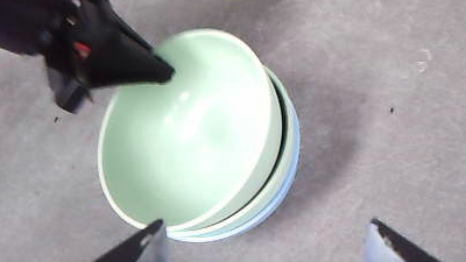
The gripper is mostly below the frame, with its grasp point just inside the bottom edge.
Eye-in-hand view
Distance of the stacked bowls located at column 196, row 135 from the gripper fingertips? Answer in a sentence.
Measured from the fingertips, the stacked bowls located at column 196, row 135 are 28.5 cm away.
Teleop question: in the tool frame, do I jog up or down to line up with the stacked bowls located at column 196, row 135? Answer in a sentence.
In the end effector's frame, the vertical direction toward the stacked bowls located at column 196, row 135 is down.
